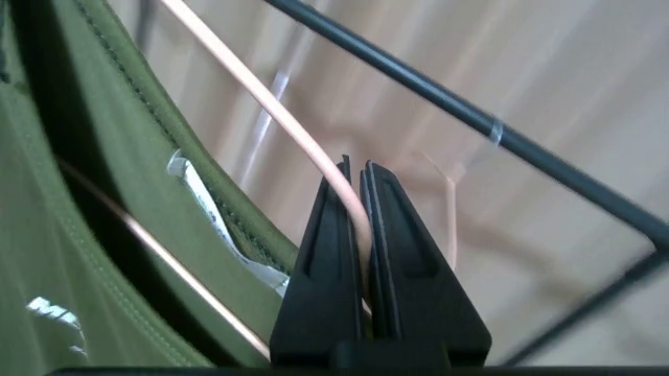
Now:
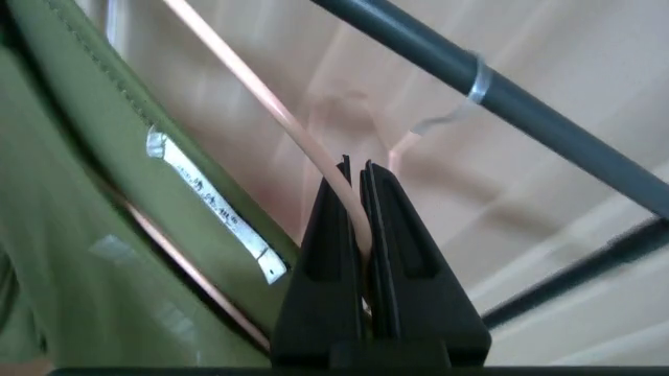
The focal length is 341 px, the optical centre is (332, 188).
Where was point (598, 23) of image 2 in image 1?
[616, 117]
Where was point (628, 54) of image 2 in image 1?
[650, 141]
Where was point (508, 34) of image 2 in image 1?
[544, 123]
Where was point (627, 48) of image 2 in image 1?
[647, 137]
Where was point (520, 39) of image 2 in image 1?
[553, 126]
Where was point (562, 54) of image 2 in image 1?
[591, 139]
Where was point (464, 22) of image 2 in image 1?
[509, 113]
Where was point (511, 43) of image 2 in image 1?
[547, 129]
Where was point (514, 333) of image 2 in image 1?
out of view
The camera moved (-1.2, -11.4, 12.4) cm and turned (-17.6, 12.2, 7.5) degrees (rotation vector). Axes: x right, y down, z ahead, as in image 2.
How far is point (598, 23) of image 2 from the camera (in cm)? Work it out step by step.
Same point in image 1: (616, 117)
Lens distortion: small
With the camera's turn undone = (616, 117) rotated by (17.6, -12.2, -7.5) degrees = (519, -17)
Shift in x = 519 - 598 = -79 px
Pixels from centre = 519 - 332 = 187 px
Depth = (focal length * move right - pixels from centre * move ahead) / shift = (341 * (-1.2) - 187 * 12.4) / (-79) = (-409.2 - 2318.8) / (-79) = -2728 / (-79) = 34.5 cm
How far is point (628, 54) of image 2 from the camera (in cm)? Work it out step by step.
Same point in image 1: (650, 141)
Lens distortion: small
With the camera's turn undone = (650, 141) rotated by (17.6, -12.2, -7.5) degrees = (545, 7)
Shift in x = 545 - 628 = -83 px
Pixels from centre = 545 - 332 = 213 px
Depth = (focal length * move right - pixels from centre * move ahead) / shift = (341 * (-1.2) - 213 * 12.4) / (-83) = (-409.2 - 2641.2) / (-83) = -3050.4 / (-83) = 36.8 cm
